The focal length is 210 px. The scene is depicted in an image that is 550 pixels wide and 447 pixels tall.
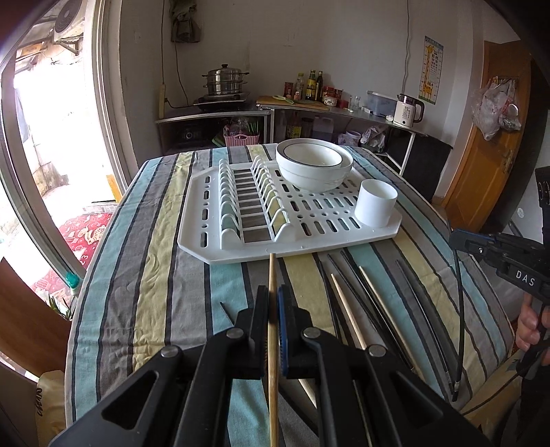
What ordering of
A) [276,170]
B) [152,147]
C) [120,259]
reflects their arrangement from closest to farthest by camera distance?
1. [120,259]
2. [276,170]
3. [152,147]

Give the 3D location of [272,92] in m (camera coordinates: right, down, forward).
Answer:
(0.006, -1.106, 1.354)

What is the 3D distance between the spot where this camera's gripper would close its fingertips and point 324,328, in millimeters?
132

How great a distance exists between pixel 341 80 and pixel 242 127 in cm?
90.8

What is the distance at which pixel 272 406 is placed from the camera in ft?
0.289

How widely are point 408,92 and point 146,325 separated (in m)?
2.167

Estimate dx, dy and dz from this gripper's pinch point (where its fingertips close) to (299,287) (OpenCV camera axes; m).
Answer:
(0.036, 0.030, 0.134)

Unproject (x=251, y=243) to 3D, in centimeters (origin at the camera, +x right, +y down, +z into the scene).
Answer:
(-2.9, 1.0, 30.1)

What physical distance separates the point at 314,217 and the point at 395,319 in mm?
210

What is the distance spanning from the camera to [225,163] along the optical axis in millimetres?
448

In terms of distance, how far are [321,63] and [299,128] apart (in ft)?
1.934

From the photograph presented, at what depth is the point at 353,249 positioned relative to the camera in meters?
0.313

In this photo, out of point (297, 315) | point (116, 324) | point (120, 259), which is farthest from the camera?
point (120, 259)

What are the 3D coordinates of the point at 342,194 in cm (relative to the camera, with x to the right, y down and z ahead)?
(14.6, -8.7, 41.6)

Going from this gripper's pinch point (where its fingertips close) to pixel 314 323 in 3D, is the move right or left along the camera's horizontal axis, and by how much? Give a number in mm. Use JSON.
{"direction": "right", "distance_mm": 49}

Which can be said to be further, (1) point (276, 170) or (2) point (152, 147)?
(2) point (152, 147)

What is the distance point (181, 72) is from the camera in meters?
1.164

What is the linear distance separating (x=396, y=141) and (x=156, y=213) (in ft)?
5.862

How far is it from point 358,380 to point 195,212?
346 millimetres

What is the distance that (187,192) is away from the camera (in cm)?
38.6

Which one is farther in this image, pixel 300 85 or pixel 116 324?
pixel 300 85

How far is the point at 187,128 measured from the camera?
48.49 inches

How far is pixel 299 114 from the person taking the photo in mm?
1404

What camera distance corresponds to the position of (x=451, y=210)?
5.046 feet

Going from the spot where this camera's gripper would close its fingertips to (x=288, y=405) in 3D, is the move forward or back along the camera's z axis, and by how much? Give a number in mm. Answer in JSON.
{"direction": "forward", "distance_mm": 28}

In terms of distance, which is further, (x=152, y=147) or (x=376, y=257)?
(x=152, y=147)

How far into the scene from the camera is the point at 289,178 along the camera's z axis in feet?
1.261
